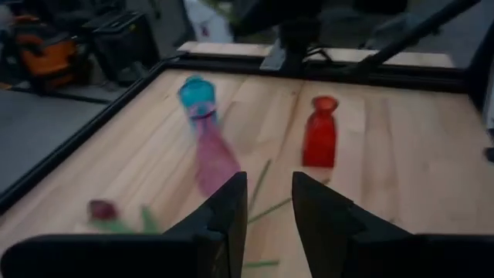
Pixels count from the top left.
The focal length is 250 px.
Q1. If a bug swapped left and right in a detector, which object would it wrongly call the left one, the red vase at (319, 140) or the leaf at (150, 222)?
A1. The red vase.

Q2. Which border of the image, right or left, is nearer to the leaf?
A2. Left.

